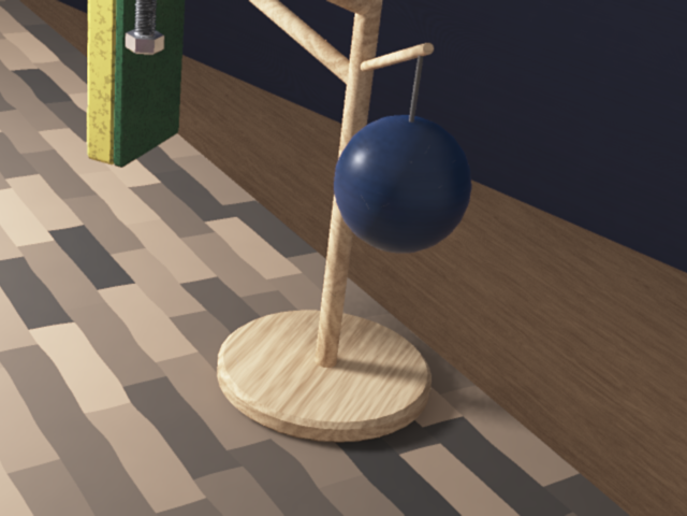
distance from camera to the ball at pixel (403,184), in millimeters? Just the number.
546
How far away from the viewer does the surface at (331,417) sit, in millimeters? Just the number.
672
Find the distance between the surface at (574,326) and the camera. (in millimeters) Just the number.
2412
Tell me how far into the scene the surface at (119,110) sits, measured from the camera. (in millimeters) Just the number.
680
